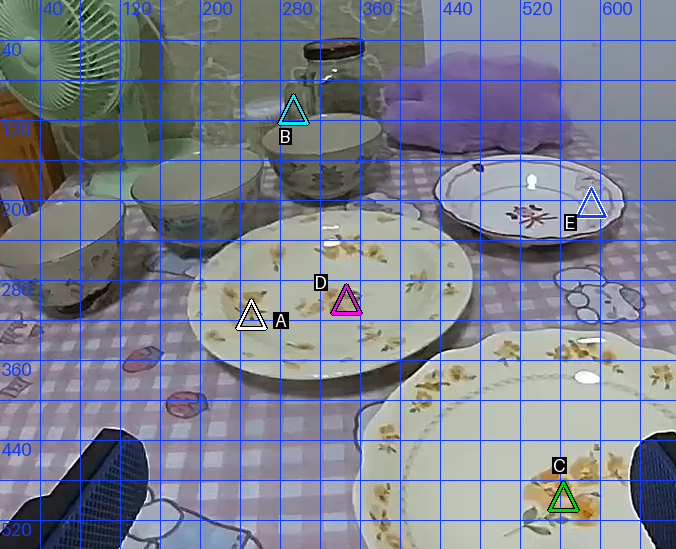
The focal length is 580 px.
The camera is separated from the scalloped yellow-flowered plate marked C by 272 millimeters.
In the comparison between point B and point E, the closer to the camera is point E.
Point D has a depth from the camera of 444 millimeters.
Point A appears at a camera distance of 428 millimeters.
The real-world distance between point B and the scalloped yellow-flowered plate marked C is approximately 522 millimeters.
